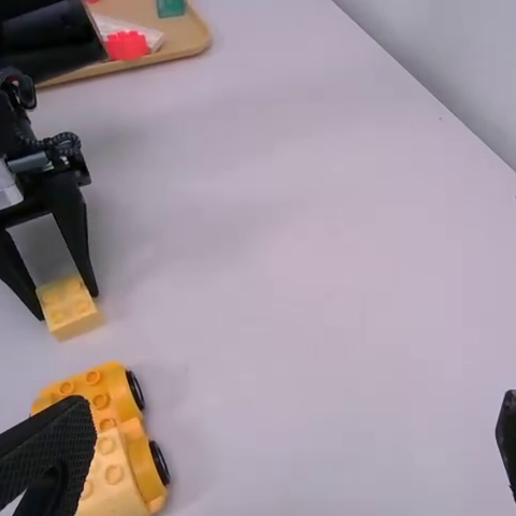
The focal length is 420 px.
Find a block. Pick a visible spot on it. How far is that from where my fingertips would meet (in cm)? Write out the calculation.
Where the fingertips would meet: at (294, 417), depth: about 9.5 cm
Block: at (71, 312), depth: about 28.7 cm
Forward = object depth - fingertip depth = 28.7 - 9.5 = 19.2 cm
Right of the fingertips: about -15.2 cm
Down from the fingertips: about -0.1 cm
Distance = sqrt(forward^2 + right^2 + down^2) = sqrt(19.2^2 + (-15.2)^2 + (-0.1)^2) = 24.5 cm
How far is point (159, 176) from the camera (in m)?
0.39
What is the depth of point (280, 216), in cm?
37.7
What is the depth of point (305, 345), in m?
0.31
